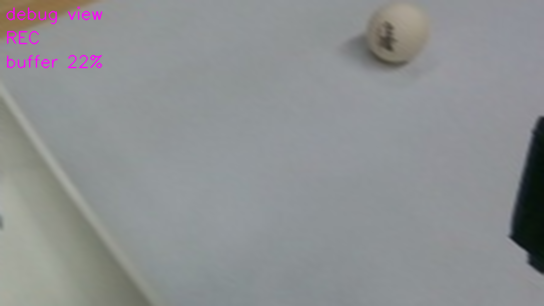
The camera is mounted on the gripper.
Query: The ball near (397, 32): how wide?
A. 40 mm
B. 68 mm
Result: A.
